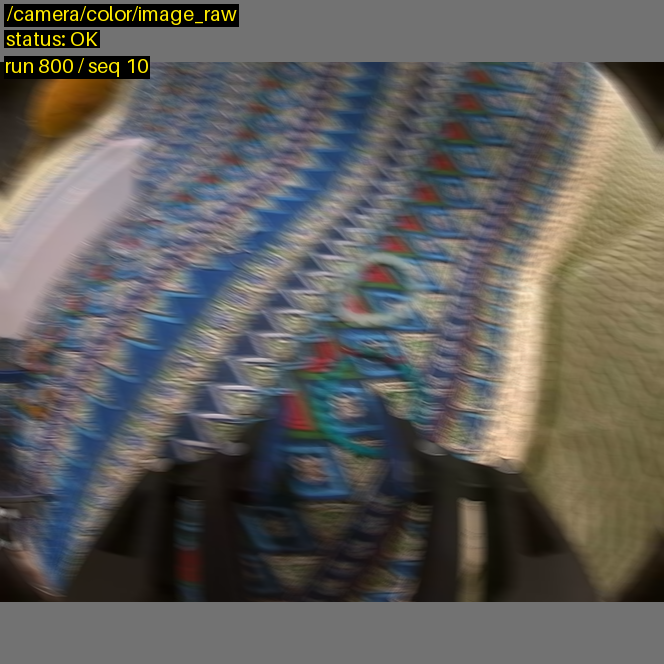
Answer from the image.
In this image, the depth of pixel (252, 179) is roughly 213 mm.
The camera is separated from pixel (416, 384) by 137 mm.
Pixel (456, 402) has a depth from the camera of 136 mm.
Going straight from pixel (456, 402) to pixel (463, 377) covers 18 mm.
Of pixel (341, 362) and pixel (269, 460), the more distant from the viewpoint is pixel (341, 362).
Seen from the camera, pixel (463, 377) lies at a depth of 144 mm.
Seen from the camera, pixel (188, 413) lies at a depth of 119 mm.
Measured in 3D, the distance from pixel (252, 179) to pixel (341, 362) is 207 mm.
